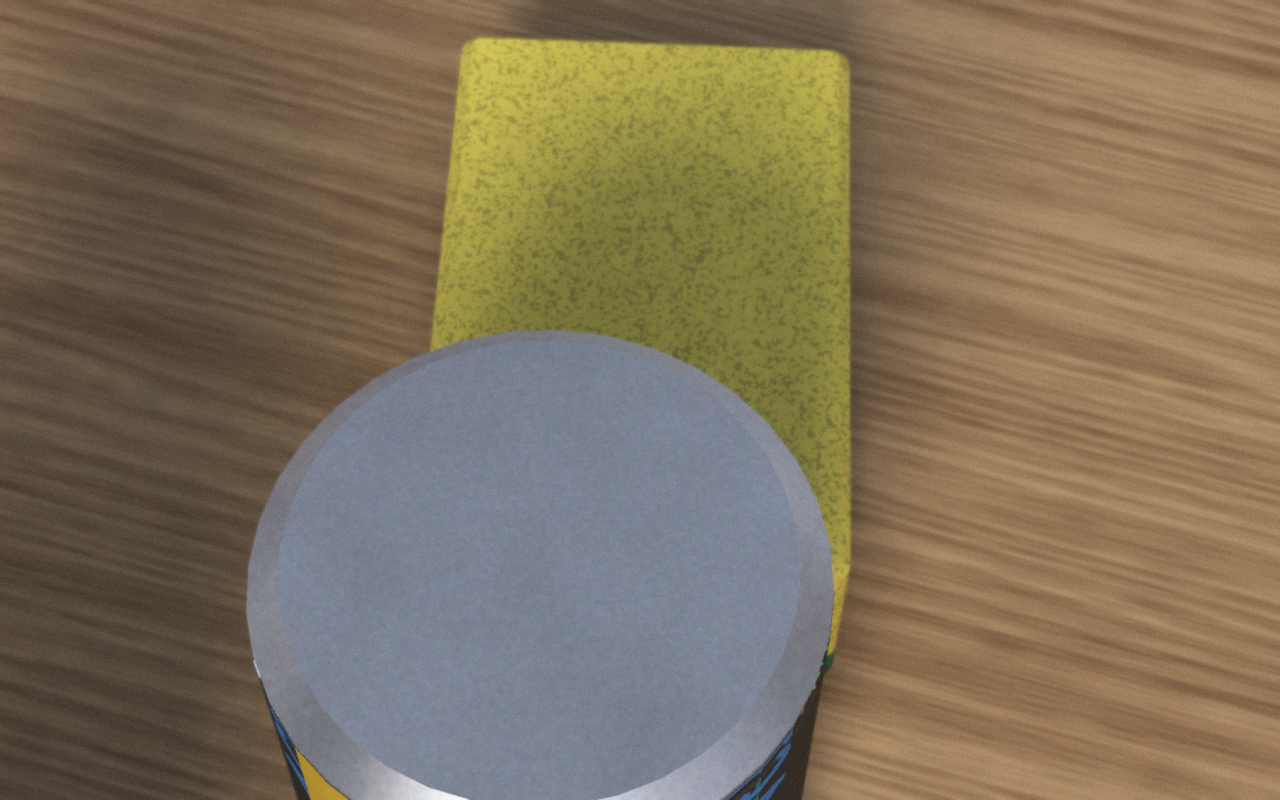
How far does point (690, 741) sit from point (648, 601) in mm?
17

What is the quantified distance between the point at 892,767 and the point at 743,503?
0.127m

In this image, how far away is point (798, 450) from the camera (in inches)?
14.47

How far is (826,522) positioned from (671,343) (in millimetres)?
40

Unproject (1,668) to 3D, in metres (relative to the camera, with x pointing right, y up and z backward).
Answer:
(-0.105, -0.044, -0.389)

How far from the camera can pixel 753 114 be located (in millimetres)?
401

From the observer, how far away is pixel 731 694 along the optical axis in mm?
254

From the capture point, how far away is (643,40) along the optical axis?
1.501 feet

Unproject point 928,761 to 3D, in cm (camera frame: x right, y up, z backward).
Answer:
(4.6, -5.8, -38.1)

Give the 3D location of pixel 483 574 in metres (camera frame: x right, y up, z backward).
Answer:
(-0.017, -0.019, -0.262)

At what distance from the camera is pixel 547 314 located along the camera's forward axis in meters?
0.380

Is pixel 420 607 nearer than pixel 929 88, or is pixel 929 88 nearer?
pixel 420 607

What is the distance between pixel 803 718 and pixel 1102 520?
155mm

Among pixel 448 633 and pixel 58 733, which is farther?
pixel 58 733

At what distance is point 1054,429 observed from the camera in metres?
0.413

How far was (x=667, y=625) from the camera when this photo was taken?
259 mm

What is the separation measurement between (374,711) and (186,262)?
19.4cm

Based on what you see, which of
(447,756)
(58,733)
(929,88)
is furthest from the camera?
(929,88)

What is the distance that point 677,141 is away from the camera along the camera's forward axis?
0.398 m

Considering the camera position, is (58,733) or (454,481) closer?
(454,481)

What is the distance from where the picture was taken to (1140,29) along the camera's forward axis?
46.0cm

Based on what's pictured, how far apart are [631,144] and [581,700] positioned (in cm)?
16.3

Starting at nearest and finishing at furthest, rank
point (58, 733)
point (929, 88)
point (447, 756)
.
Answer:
point (447, 756)
point (58, 733)
point (929, 88)
